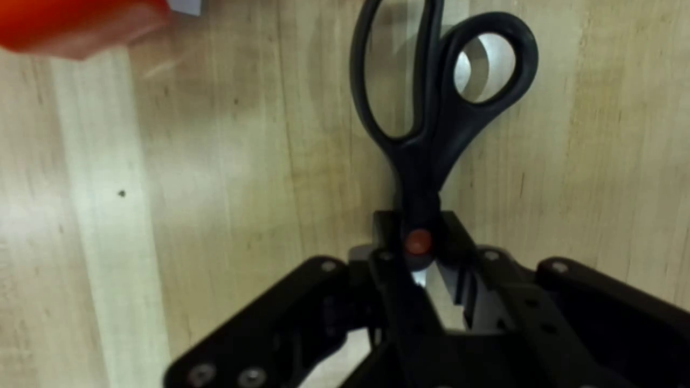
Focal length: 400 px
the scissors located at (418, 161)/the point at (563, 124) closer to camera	The scissors located at (418, 161)
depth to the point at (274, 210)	6.7 inches
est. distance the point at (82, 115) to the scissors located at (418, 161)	5.0 inches
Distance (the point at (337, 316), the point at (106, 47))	4.7 inches
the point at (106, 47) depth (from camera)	5.3 inches
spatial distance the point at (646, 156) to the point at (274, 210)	7.3 inches
